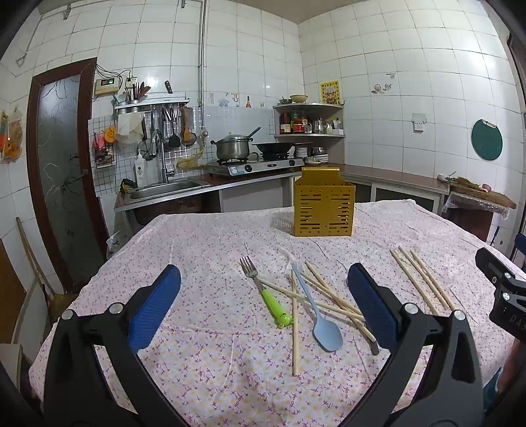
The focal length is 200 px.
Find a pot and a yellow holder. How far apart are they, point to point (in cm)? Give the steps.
Pot: pixel (234, 147), depth: about 138.9 cm
Yellow holder: pixel (324, 197), depth: about 47.7 cm
Gap in the image plane: about 53.9 cm
Depth gap = 138.9 - 47.7 = 91.2 cm
Distance = sqrt(gap in the image plane^2 + depth gap^2) = sqrt(53.9^2 + 91.2^2) = 105.9 cm
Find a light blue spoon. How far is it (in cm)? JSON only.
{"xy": [325, 331], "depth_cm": 22.3}
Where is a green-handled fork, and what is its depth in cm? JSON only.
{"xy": [283, 319], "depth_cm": 24.4}
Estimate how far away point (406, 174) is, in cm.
141.5
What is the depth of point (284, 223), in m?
0.589
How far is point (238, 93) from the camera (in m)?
1.702
